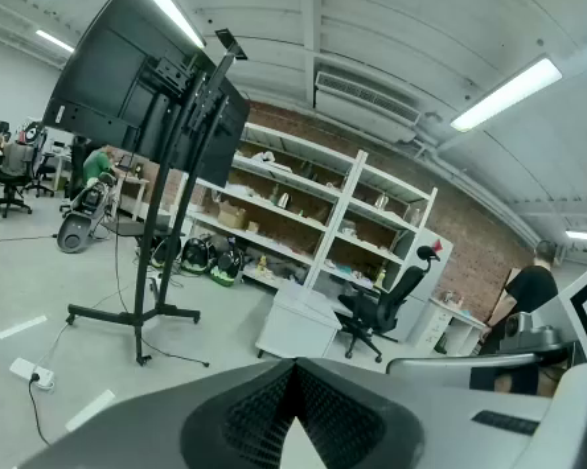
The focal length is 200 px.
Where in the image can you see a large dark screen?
[122,74]

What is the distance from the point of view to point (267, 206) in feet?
7.773

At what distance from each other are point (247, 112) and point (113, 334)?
5.976 feet

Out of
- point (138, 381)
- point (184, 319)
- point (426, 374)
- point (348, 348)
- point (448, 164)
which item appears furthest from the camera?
point (448, 164)

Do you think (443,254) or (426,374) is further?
(443,254)

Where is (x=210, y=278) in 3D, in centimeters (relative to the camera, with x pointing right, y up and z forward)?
(-98.4, -50.0, 223.8)

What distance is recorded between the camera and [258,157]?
2.473 metres

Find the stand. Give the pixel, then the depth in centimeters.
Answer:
[146, 226], 89.8 centimeters

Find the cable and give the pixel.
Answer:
(37, 412)

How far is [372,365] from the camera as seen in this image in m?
1.691

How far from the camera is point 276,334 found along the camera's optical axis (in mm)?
1259

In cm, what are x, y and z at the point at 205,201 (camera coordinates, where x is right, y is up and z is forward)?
(-141.2, 56.0, 312.5)

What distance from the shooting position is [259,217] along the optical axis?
3070 millimetres

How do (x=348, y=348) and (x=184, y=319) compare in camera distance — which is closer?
(x=184, y=319)

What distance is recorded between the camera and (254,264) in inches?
107.51

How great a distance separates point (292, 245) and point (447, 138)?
2.814 metres

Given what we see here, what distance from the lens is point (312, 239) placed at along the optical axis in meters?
3.027

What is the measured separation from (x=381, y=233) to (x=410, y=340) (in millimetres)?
1723

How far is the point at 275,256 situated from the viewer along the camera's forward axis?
10.038 feet

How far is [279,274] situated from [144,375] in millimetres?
2233
